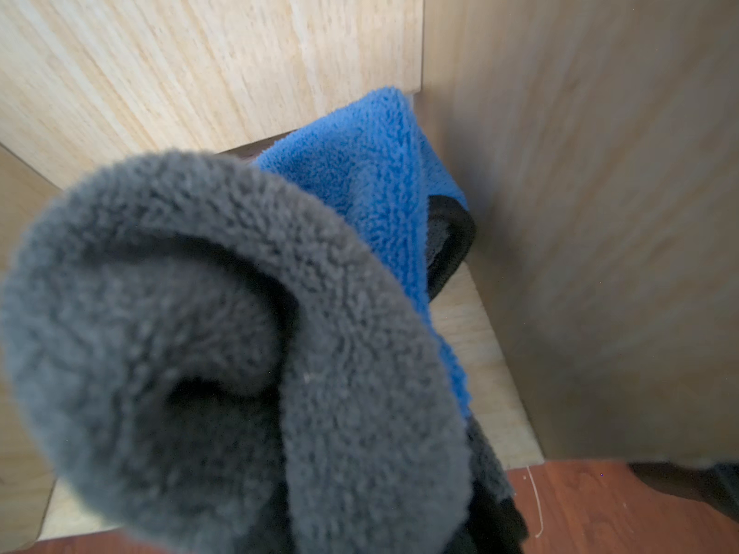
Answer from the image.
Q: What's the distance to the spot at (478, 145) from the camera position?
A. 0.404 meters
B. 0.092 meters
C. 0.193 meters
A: B. 0.092 meters
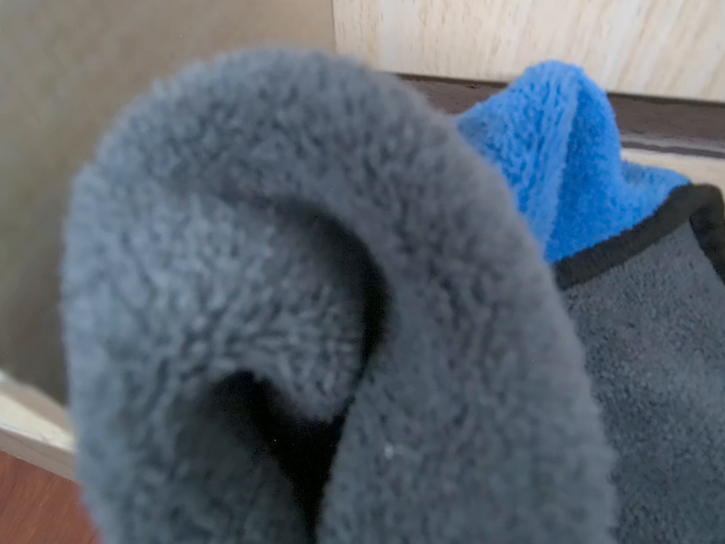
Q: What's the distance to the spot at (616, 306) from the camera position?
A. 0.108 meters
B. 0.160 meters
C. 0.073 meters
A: A. 0.108 meters
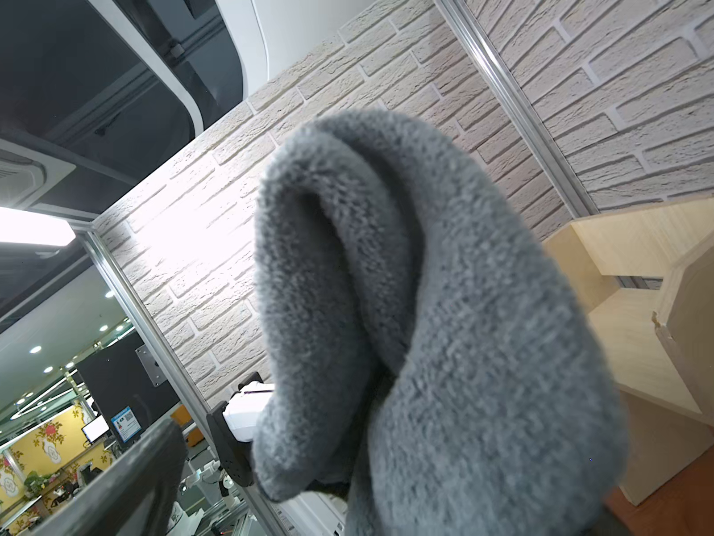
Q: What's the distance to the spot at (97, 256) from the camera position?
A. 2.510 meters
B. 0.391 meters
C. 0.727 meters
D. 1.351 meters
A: C. 0.727 meters
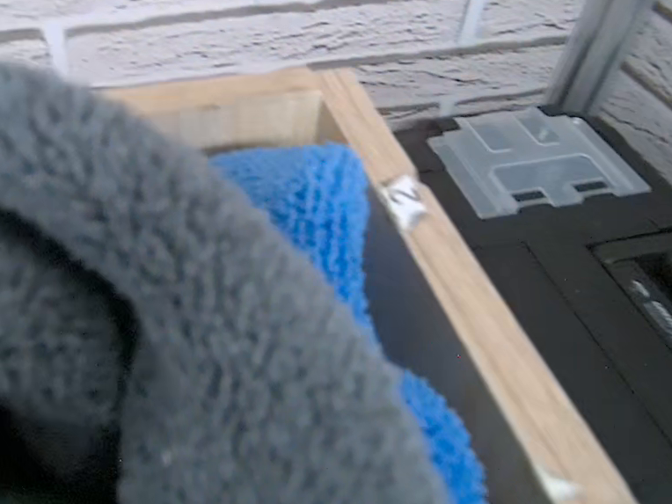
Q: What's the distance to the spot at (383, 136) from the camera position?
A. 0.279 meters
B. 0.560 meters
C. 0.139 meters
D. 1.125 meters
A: C. 0.139 meters
